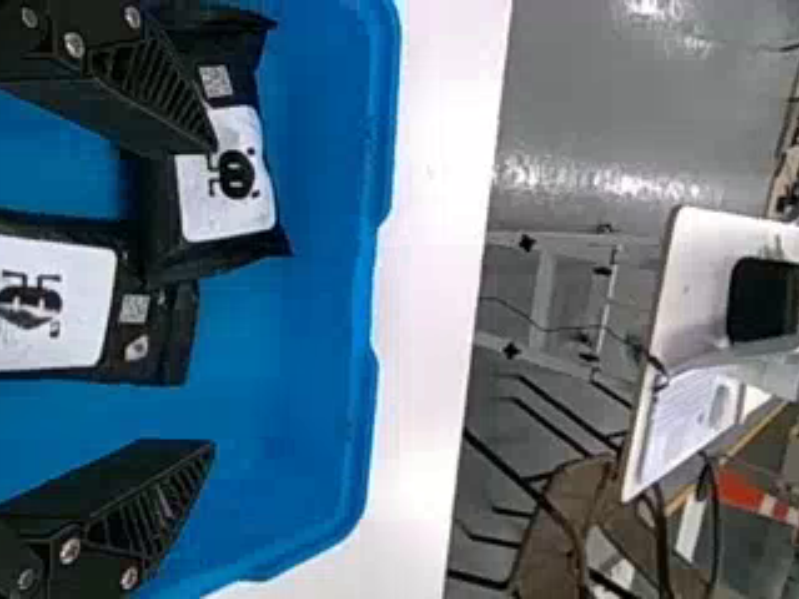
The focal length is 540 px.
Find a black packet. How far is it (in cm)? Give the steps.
Location: (61, 313)
Edges: (73, 377), (80, 220)
Apparent size = √((80 - 73)² + (377 - 220)²) = 157 px
True size ≈ 7.3 cm
Distance = focal length · true size / apparent size = 540 · 7.3 / 157 = 25.1 cm
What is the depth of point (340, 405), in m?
0.331
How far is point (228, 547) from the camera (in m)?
0.304
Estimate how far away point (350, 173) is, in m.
0.301
